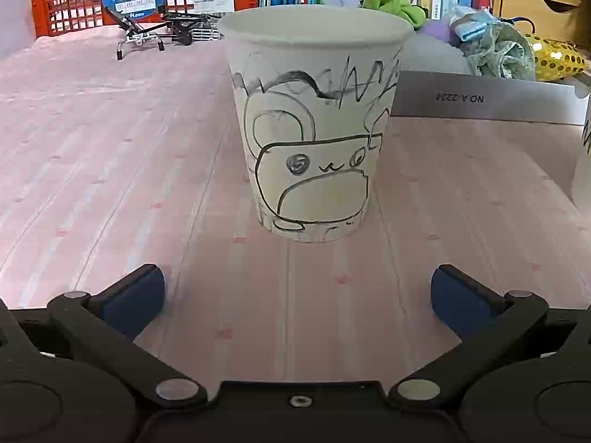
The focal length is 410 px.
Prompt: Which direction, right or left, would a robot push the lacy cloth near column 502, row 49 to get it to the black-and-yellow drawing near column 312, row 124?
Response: left

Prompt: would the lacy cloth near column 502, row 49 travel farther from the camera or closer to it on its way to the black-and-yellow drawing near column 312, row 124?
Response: closer

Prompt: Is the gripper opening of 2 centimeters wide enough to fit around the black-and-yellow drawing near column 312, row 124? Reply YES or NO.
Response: NO.

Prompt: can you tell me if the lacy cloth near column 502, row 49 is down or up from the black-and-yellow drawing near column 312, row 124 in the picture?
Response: up

